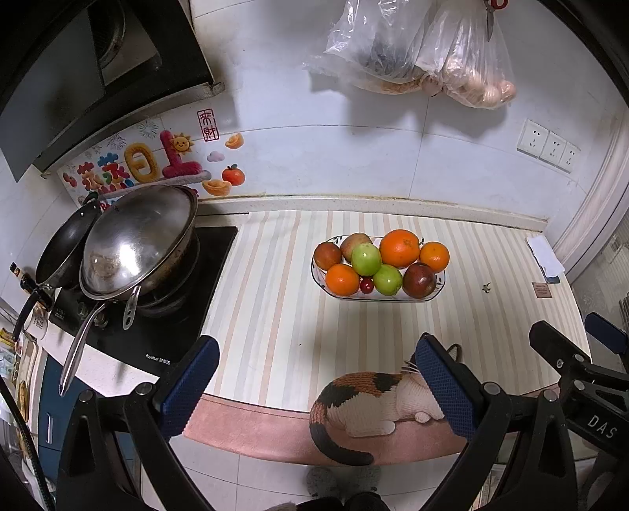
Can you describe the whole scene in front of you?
You're looking down at a kitchen counter with a striped cover and a plate of mixed fruit on it. To the left, pans sit on a black cooktop below a dark range hood, and plastic bags hang against the white tiled wall. Two dark gripper arms reach in from the bottom of the view, and someone's feet show on the floor below.

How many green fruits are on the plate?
Two

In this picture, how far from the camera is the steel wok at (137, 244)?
0.350 m

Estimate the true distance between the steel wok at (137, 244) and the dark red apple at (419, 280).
0.520 m

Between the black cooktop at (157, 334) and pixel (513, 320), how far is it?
0.787 m

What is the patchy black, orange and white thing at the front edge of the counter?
A picture of a cat

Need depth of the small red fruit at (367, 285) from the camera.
0.446 m

